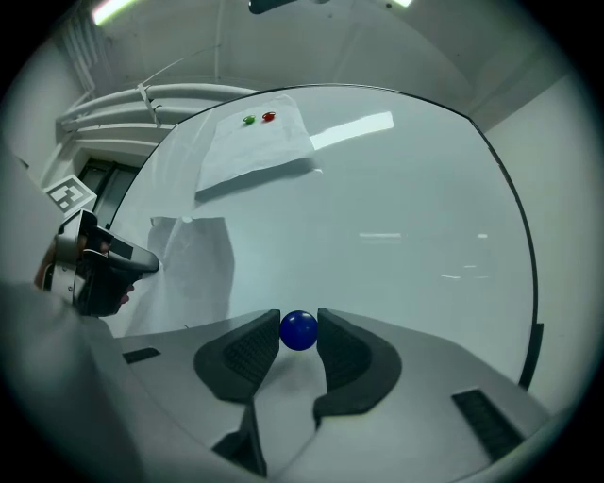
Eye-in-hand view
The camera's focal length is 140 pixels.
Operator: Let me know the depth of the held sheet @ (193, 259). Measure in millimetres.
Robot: Roughly 146 mm from the viewpoint.
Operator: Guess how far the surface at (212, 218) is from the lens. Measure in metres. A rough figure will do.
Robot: Close to 0.18 m.
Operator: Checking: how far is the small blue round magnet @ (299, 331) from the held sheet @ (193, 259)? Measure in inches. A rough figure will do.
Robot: About 6 in apart.
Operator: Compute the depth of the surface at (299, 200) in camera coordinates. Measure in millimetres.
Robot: Around 165 mm.
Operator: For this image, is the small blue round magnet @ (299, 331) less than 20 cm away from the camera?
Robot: Yes
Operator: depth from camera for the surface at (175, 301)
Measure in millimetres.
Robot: Roughly 138 mm from the viewpoint.
